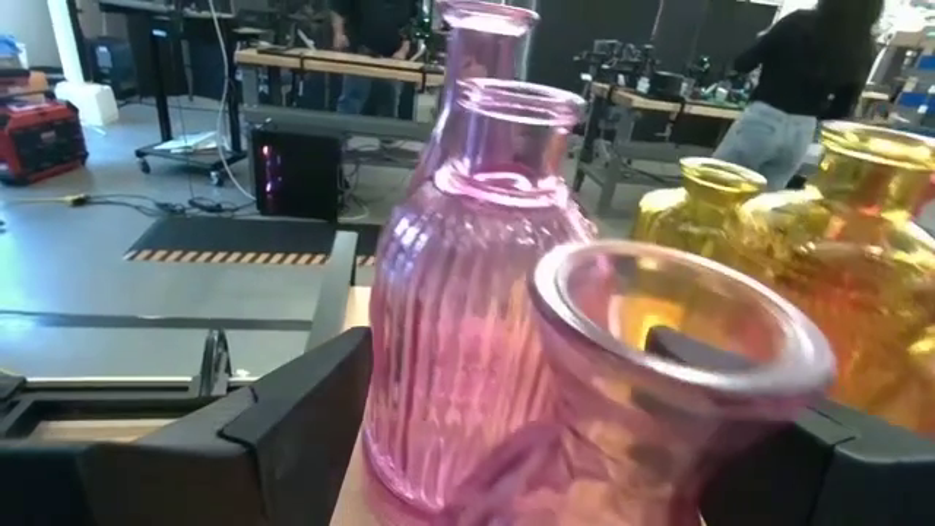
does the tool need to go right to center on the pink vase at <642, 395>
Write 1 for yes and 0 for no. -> 1
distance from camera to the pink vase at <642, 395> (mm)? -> About 62 mm
